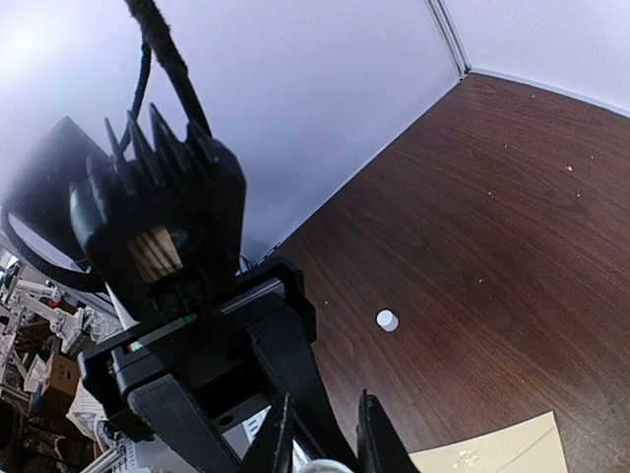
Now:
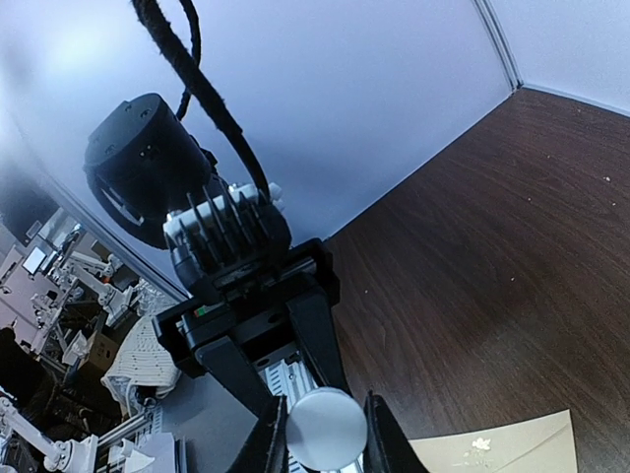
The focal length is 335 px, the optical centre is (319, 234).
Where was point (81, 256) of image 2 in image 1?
[26, 284]
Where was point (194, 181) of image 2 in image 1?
moved
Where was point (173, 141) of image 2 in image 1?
moved
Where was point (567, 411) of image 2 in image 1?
[550, 413]
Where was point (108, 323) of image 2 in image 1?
[64, 350]
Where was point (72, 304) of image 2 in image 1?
[25, 327]
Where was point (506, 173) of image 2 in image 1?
[462, 166]
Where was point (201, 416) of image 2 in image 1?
hidden
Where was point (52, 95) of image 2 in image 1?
out of view
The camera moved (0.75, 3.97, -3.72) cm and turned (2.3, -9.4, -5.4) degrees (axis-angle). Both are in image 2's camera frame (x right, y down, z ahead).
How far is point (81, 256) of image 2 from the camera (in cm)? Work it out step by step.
In image 1: (26, 284)
Lens distortion: too large to triangulate
Estimated depth ≈ 108.4 cm
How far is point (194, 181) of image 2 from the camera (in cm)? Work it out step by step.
In image 1: it moved, so can't triangulate
Estimated depth ≈ 18.0 cm
